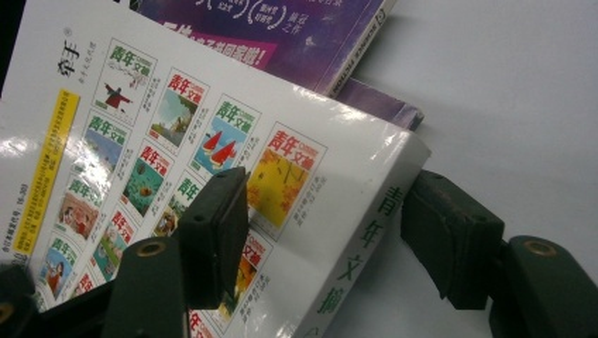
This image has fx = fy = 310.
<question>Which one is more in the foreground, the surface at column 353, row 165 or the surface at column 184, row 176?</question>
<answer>The surface at column 353, row 165 is closer to the camera.</answer>
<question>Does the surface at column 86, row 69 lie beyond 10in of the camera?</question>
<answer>No</answer>
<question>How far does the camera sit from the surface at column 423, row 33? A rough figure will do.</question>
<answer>5in or so.</answer>
